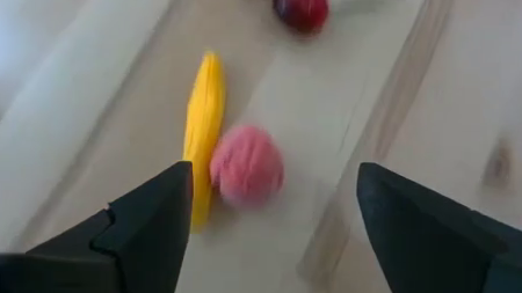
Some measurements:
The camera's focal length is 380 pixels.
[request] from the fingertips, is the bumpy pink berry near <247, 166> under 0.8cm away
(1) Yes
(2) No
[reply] (2) No
